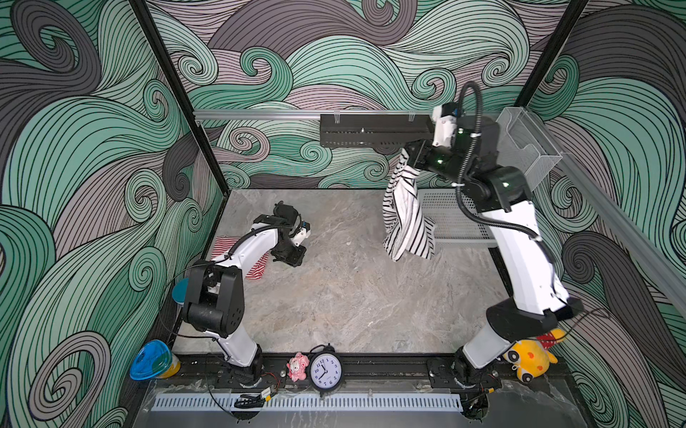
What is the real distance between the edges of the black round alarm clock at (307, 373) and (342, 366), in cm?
10.1
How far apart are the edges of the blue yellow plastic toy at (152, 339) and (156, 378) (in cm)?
9.8
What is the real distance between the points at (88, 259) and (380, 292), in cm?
80.5
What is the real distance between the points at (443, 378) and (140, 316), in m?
0.882
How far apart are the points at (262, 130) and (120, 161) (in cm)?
49.4
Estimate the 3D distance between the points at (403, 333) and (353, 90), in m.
0.836
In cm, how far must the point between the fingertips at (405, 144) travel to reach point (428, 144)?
10.6
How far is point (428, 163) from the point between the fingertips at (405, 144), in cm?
11.6
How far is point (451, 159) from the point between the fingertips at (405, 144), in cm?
16.0
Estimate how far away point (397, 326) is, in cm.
83.8
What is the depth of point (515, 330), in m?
0.450
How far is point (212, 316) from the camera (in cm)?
46.4
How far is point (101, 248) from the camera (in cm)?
62.0
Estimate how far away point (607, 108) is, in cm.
64.9
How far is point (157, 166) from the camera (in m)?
0.806
